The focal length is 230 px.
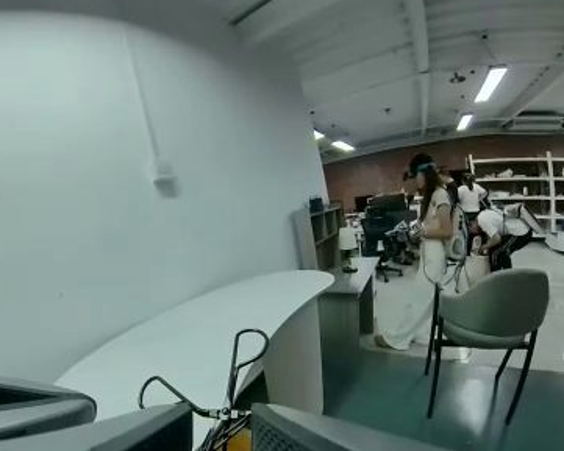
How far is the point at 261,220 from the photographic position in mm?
1527

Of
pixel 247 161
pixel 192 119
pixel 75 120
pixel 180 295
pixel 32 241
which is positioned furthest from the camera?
pixel 247 161

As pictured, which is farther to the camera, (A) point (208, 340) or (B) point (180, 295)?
(B) point (180, 295)

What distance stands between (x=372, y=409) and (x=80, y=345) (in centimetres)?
139.9

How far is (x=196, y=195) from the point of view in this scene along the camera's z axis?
1.105 m

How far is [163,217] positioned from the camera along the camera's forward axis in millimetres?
929

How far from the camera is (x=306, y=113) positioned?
2.502 meters

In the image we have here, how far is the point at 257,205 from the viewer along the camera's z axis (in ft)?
4.961

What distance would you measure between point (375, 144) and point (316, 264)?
13.963 ft

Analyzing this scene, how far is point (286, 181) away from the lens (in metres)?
1.888

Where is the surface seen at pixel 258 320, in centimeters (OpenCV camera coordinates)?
(-6.3, 28.0, 66.1)

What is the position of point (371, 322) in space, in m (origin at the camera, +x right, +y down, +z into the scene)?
(0.895, 0.886, 2.175)

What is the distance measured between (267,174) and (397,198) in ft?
9.960

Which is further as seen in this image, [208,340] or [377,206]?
[377,206]

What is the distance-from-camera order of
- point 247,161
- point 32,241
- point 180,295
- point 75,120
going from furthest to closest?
point 247,161, point 180,295, point 75,120, point 32,241

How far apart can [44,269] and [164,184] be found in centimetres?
59.2

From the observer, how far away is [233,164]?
1.378 m

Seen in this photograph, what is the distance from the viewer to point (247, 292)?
0.941m

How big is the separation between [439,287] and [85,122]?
159.8 cm

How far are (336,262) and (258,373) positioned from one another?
1321 millimetres

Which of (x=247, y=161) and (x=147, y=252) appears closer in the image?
(x=147, y=252)

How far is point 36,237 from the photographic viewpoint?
1.643ft

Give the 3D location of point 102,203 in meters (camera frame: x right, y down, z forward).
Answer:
(-0.632, -0.114, 0.715)
